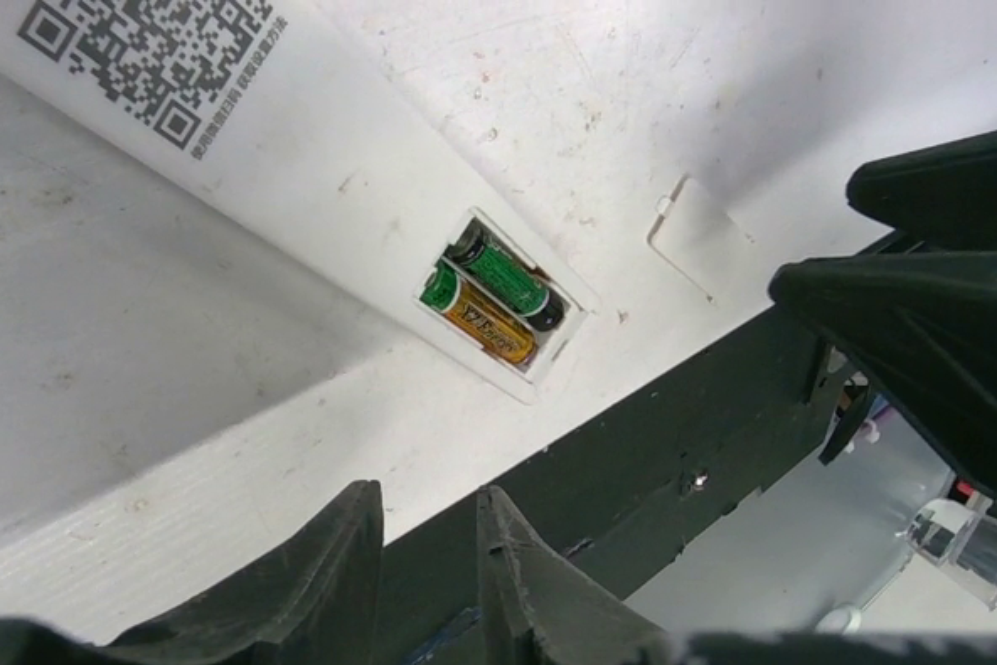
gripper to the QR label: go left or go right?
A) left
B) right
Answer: A
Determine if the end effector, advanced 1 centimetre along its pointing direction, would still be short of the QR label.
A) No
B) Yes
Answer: B
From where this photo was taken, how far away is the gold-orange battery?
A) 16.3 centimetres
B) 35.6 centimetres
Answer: A
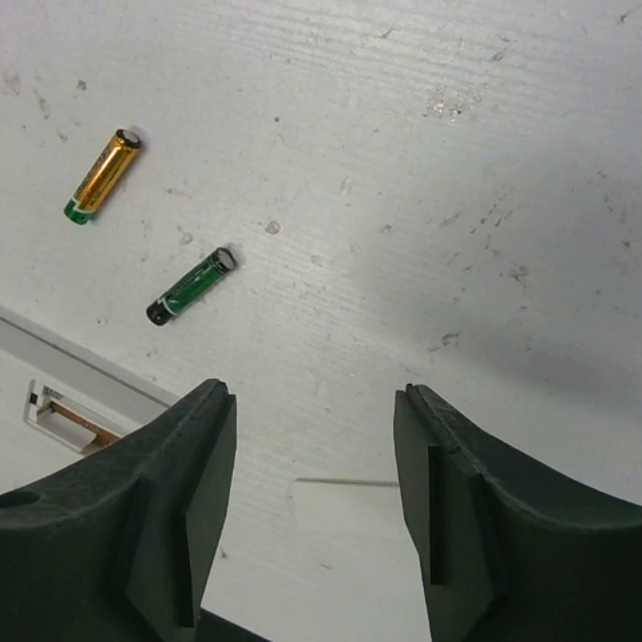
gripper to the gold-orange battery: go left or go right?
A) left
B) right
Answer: A
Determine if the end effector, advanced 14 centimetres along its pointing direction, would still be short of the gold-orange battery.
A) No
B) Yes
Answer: A
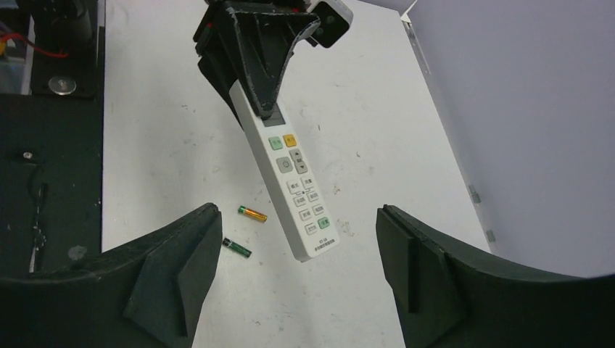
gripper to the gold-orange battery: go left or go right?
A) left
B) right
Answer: A
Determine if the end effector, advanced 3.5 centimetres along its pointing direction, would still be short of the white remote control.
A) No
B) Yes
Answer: B
